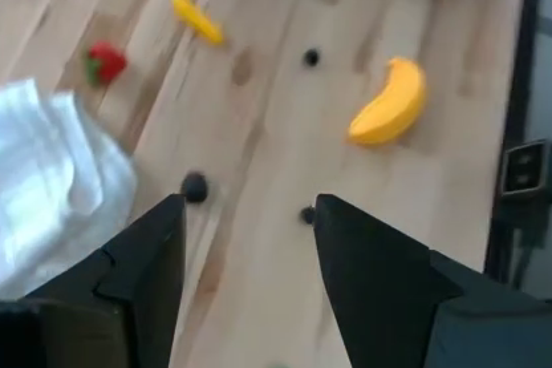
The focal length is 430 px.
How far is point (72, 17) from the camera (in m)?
0.41
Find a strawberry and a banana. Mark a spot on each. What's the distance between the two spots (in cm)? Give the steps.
Strawberry: at (105, 59), depth ≈ 36.6 cm
Banana: at (389, 113), depth ≈ 36.8 cm
Difference across the image ≈ 24.7 cm
Depth difference = 36.8 - 36.6 = 0.2 cm
Total distance = √(difference across the image² + depth difference²) = √(24.7² + 0.2²) = 24.7 cm
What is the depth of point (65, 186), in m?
0.32
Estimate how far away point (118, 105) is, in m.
0.39
